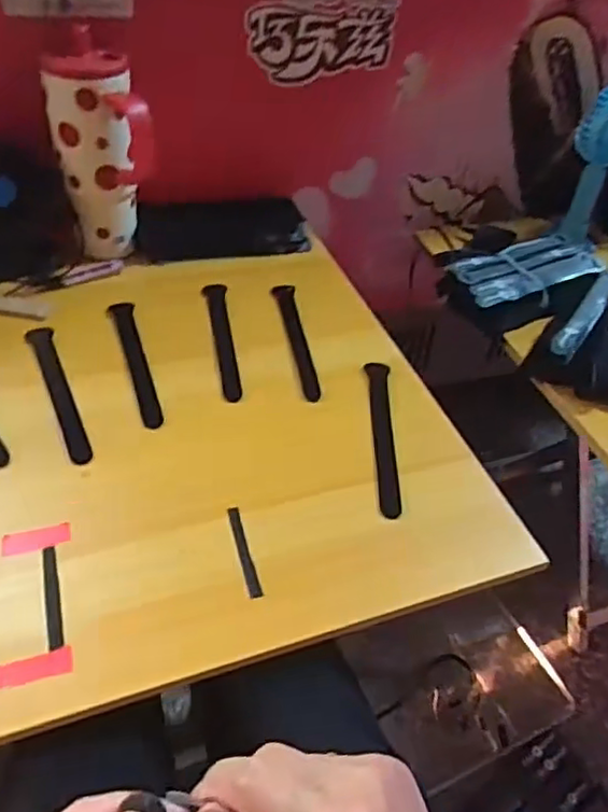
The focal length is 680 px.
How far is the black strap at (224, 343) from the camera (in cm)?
71.0
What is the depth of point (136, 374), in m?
0.670
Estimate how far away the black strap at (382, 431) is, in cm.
62.5
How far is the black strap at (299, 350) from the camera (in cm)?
72.3
